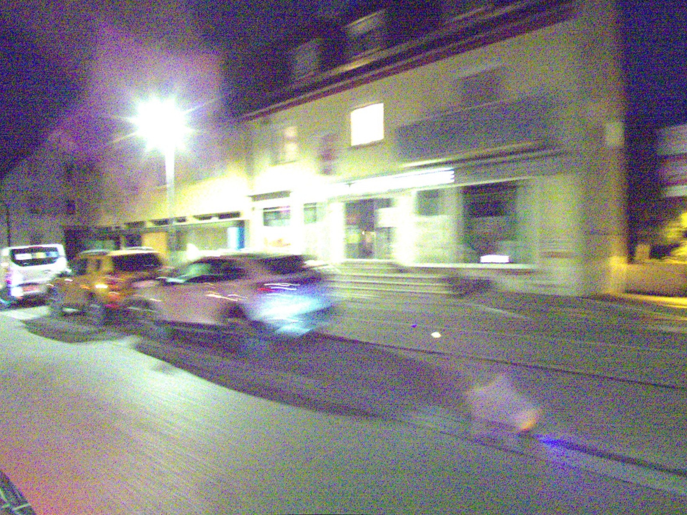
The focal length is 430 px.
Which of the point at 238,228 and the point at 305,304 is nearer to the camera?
the point at 305,304

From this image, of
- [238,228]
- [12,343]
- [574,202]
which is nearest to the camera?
[12,343]

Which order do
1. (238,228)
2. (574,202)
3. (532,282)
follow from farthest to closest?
1. (238,228)
2. (532,282)
3. (574,202)

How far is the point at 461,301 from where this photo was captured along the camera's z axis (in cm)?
1006

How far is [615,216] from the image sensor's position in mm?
16800

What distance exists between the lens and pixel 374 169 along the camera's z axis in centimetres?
1428

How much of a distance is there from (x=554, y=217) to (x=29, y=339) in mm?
11894

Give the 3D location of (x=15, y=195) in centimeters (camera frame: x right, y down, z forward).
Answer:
(-2560, -469, 3239)

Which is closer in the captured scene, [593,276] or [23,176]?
[593,276]

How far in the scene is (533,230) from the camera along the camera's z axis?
11.2 metres

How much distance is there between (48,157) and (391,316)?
36.9m

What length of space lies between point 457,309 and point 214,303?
5181 mm

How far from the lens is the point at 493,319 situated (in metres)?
7.91

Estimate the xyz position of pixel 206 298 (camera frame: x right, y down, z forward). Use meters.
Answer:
(-2.13, 0.62, 6.61)

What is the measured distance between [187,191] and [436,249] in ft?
45.6

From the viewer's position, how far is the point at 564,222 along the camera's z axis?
10879 millimetres

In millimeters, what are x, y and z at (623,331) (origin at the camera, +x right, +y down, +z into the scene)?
(4179, 1081, 6580)

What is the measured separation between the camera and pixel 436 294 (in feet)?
36.3

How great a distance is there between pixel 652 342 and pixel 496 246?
638cm

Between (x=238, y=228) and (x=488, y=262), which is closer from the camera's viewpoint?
(x=488, y=262)

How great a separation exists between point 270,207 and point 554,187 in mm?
10839

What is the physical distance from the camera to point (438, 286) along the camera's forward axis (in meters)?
11.3

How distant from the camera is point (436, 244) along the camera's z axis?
12.8m
